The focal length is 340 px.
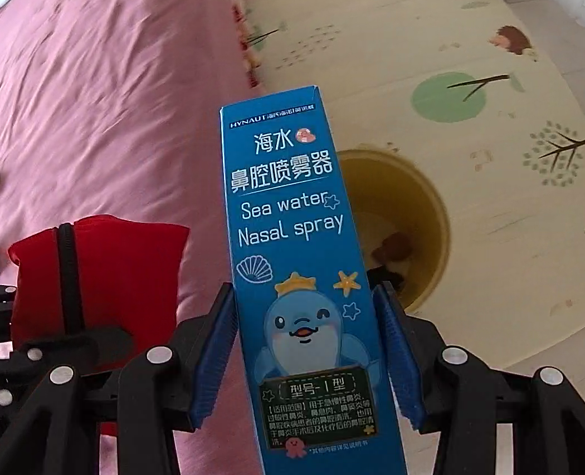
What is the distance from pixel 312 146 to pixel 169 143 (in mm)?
257

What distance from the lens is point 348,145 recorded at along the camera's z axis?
0.819 metres

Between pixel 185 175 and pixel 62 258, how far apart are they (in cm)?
21.5

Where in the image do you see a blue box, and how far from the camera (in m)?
(302, 288), 0.113 m

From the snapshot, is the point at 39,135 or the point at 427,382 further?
the point at 39,135

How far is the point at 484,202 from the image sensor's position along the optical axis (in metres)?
0.707

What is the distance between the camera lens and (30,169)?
0.393 m

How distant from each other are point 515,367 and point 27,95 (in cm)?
115.3

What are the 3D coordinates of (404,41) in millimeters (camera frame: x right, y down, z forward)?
(322, -561, 833)

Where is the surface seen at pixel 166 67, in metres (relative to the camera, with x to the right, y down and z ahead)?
(-0.160, -0.207, 0.367)

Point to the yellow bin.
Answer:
[413, 221]

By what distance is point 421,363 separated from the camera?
0.077 metres

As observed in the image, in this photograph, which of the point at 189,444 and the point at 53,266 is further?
the point at 189,444

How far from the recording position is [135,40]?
1.264ft

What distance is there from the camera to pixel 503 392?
0.213 ft

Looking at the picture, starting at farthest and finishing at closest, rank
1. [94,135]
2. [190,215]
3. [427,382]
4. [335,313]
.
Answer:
[94,135]
[190,215]
[335,313]
[427,382]

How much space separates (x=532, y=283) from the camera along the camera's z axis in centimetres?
64.1

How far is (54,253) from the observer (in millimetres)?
127

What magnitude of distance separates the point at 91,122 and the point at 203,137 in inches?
6.50
